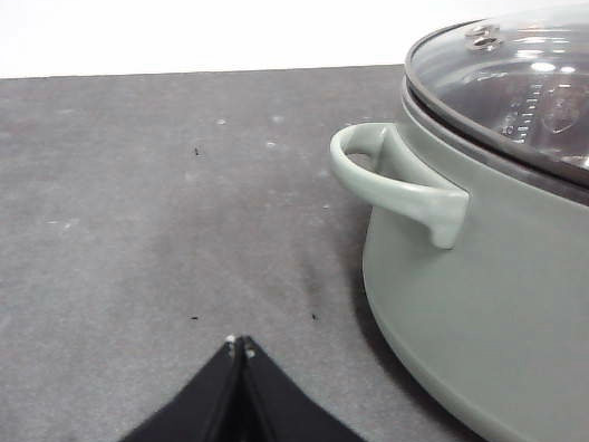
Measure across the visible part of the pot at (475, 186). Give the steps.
Physical span ≈ 19.6 cm
Edge pixels: (459, 25), (459, 419)
Span in the image = 419 − 25 = 394 px
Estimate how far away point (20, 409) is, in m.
0.256
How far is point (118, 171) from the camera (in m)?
0.476
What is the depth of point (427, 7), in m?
0.712
